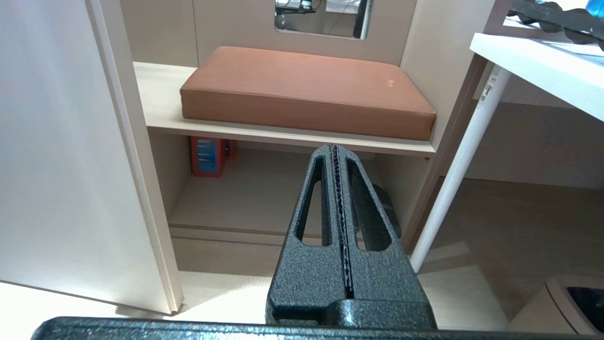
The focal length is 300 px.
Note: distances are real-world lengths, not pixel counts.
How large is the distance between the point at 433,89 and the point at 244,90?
53.4 cm

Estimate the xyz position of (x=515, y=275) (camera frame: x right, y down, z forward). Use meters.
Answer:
(0.728, 0.361, 1.051)

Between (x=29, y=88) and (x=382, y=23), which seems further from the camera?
(x=382, y=23)

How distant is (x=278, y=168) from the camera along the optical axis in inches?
50.21

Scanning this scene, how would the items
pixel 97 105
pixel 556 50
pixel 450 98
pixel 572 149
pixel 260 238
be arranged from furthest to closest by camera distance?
pixel 572 149, pixel 260 238, pixel 450 98, pixel 556 50, pixel 97 105

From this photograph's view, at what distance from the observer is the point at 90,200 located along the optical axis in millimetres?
618

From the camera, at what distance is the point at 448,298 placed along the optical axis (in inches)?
37.37

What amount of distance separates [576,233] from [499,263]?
19.17 inches

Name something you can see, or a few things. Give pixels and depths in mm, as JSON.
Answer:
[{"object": "cushioned shelf", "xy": [283, 134], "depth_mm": 826}]

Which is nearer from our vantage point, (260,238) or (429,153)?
(429,153)

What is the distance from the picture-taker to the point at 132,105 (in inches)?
20.18

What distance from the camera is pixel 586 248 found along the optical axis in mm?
1206

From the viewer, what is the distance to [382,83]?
97.1 cm

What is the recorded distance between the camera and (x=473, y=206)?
1.323 metres

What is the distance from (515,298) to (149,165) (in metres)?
1.128

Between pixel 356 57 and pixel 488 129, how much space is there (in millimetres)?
695

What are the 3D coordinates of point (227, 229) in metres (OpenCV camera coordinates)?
(-0.254, 0.194, 1.016)

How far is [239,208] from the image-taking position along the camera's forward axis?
1.085 meters
